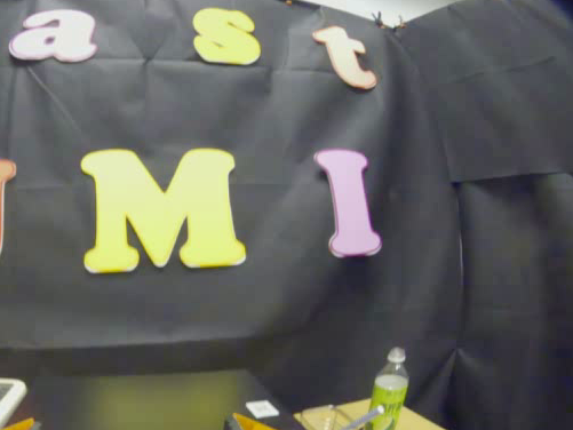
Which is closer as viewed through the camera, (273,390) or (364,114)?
(273,390)

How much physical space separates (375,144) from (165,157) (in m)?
0.63

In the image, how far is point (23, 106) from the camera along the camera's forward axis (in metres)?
0.72

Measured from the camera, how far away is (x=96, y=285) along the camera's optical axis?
0.67 meters

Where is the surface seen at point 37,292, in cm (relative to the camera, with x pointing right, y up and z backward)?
(-48.7, -16.5, -60.4)

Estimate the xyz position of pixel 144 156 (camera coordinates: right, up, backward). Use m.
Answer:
(-0.320, 0.167, -0.833)

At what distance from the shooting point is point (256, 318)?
80.1 centimetres

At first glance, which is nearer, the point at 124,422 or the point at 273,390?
the point at 124,422

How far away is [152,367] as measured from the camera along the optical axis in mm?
667

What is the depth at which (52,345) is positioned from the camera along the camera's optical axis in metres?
0.58

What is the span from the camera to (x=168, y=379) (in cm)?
45.1

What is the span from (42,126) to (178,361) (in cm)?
70.6

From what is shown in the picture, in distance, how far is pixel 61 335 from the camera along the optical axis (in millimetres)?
597

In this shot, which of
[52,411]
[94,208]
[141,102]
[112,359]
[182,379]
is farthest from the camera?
[141,102]

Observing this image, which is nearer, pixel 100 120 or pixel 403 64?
pixel 100 120

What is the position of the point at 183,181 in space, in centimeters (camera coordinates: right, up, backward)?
(-23.3, 9.2, -84.9)

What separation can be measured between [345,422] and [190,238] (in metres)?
0.55

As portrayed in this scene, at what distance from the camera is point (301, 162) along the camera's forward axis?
100.2cm

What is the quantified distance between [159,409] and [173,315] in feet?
1.27

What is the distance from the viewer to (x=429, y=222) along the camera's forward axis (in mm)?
1122

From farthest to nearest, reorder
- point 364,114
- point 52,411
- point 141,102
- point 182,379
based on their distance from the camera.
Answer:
point 364,114
point 141,102
point 182,379
point 52,411

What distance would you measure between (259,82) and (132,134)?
1.403ft

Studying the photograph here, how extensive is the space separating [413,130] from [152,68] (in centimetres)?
83.4
